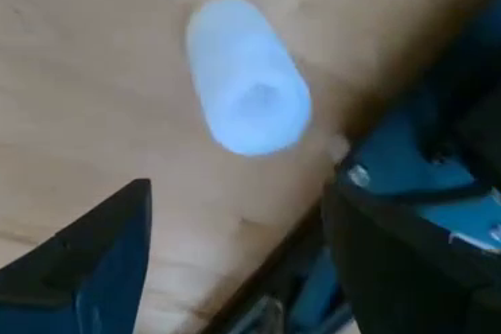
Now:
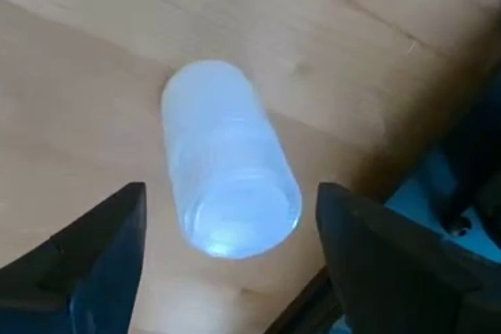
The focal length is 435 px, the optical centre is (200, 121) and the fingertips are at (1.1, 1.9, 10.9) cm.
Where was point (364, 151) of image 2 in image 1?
[358, 87]
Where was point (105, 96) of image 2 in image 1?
[134, 28]
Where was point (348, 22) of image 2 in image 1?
out of view
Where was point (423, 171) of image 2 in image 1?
[409, 106]
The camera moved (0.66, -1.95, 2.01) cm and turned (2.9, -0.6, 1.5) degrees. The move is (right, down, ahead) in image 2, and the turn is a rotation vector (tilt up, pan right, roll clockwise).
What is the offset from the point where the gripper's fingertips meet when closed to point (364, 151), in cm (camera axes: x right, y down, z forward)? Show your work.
In image 1: (358, 87)
Lens distortion: small
Without the rotation = (358, 87) rotated by (-2.9, 0.6, -1.5) degrees = (362, 105)
Parallax in y = 105 - 151 = -46 px
Pixels from centre = 105 - 121 = -16 px
Depth = (focal length * move down - pixels from centre * move ahead) / parallax = (435 * (-1.95) - (-16) * 2.01) / (-46) = (-848.25 - (-32.16)) / (-46) = -816.09 / (-46) = 17.7 cm
Right of the camera = (x - centre x) * depth / focal length = (364 - 200) * 17.7 / 435 = 6.7 cm
Down from the camera = (y - centre y) * depth / focal length = (151 - 121) * 17.7 / 435 = 1.2 cm
From the fingertips = (right, down, depth) - fingertips = (6.7, 1.2, 17.7) - (1.1, 1.9, 10.9) = (5.6, -0.7, 6.8) cm
If I closed now, would that point be between the fingertips? no
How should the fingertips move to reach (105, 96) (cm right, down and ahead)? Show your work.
In image 1: (134, 28)
Lens distortion: small
Without the rotation = (134, 28) rotated by (-2.9, 0.6, -1.5) degrees = (137, 53)
Parallax in y = 53 - 96 = -43 px
Pixels from centre = 53 - 121 = -68 px
Depth = (focal length * move down - pixels from centre * move ahead) / parallax = (435 * (-1.95) - (-68) * 2.01) / (-43) = (-848.25 - (-136.68)) / (-43) = -711.57 / (-43) = 16.5 cm
Right of the camera = (x - centre x) * depth / focal length = (105 - 200) * 16.5 / 435 = -3.6 cm
Down from the camera = (y - centre y) * depth / focal length = (96 - 121) * 16.5 / 435 = -0.9 cm
From the fingertips = (right, down, depth) - fingertips = (-3.6, -0.9, 16.5) - (1.1, 1.9, 10.9) = (-4.7, -2.8, 5.6) cm
If I closed now, would that point be between the fingertips? no
